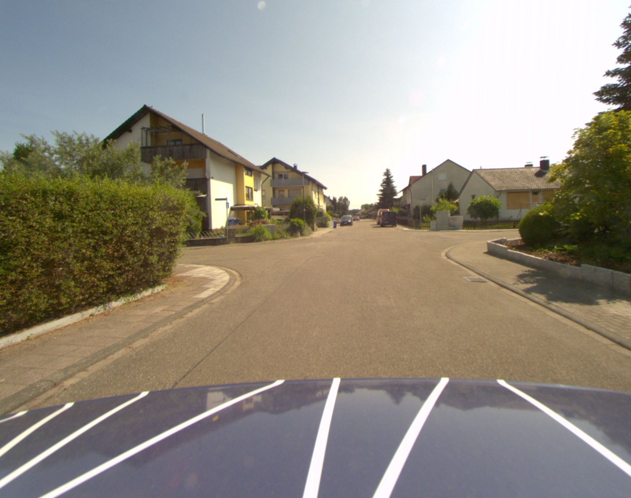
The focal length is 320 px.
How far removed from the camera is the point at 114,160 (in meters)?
7.74

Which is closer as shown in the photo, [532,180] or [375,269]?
[375,269]

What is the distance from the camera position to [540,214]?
1001 cm

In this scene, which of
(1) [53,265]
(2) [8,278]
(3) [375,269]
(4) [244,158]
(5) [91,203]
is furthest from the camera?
(4) [244,158]

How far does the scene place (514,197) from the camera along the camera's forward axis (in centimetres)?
2861

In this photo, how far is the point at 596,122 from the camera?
22.1ft

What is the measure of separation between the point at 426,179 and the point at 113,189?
5041cm

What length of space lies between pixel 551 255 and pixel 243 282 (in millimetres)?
9029

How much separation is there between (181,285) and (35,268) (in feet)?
13.4

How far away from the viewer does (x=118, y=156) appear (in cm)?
834

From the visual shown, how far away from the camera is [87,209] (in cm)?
520

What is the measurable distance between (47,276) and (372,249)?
12.2 meters

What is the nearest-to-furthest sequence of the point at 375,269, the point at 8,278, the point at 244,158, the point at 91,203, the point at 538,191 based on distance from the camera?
the point at 8,278 < the point at 91,203 < the point at 375,269 < the point at 538,191 < the point at 244,158

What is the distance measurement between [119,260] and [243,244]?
52.5 feet

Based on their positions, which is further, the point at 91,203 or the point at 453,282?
the point at 453,282

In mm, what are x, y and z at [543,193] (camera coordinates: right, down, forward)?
(21662, -5245, 28341)

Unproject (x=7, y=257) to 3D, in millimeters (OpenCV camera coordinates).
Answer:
(-3737, 78, 4216)

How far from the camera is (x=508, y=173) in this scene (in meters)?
31.6

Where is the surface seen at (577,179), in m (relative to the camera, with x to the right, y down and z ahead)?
(6.32, -1.67, 7.11)

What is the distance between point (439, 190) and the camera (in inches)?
1992

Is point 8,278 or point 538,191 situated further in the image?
point 538,191

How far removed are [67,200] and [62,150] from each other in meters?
4.04

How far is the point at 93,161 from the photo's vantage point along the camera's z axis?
7628 millimetres
